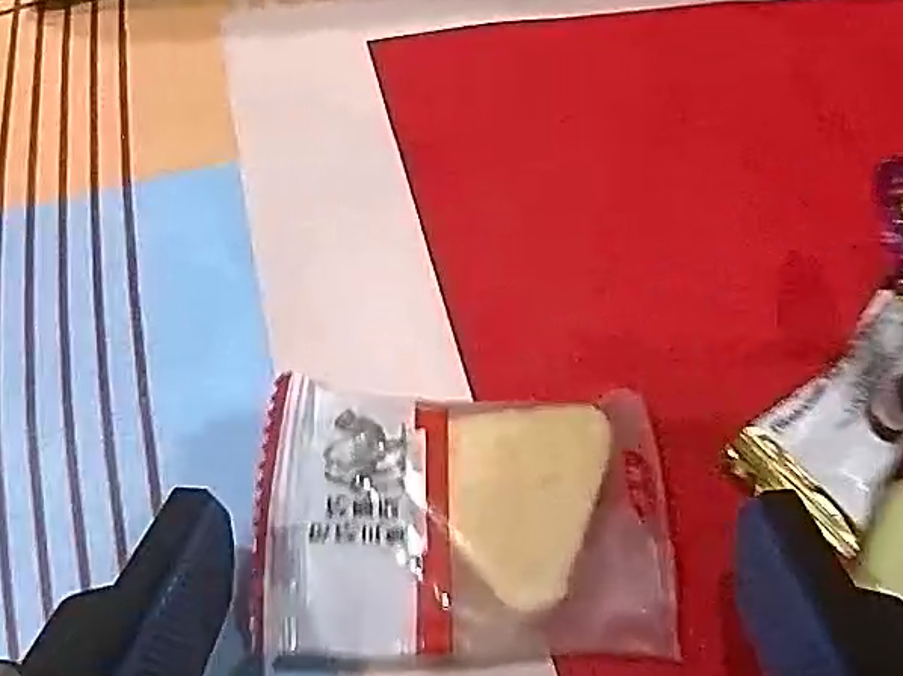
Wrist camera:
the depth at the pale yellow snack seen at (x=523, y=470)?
Approx. 0.131 m
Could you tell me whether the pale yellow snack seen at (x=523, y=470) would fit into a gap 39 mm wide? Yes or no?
Yes
